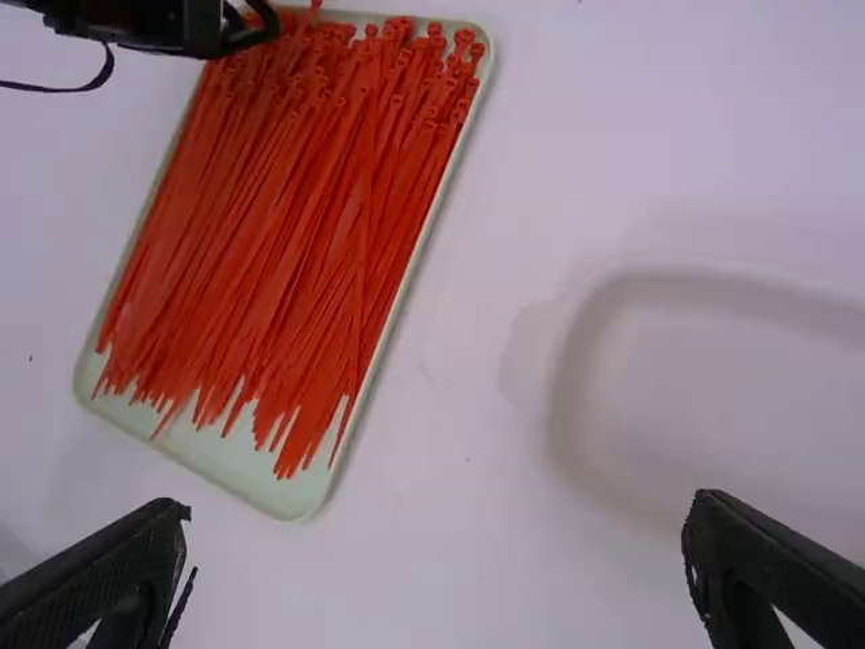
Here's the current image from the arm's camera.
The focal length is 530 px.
Q: Which side of the white dish seen at (717, 394) would you tap to send it away from the middle of the picture, left or right?
a. right
b. left
A: b
Q: Between saying the white dish seen at (717, 394) is on the photo's right and saying it is on the photo's left, which is accurate, the second or the first?
a. the first
b. the second
A: a
